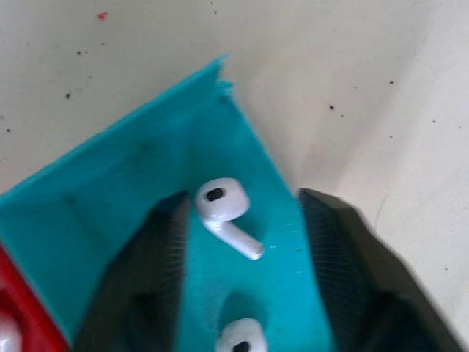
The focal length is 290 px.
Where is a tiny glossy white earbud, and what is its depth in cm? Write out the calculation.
Location: (222, 208)
Endpoints: (216, 179), (236, 249)
Size in pixels = sqrt((236 - 216)^2 + (249 - 179)^2) = 73 px
True size ≈ 2.5 cm
Depth = focal length * true size / size in pixels = 290 * 2.5 / 73 = 9.9 cm
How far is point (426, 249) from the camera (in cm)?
12.1
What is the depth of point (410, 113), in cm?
11.8
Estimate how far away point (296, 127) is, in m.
0.115
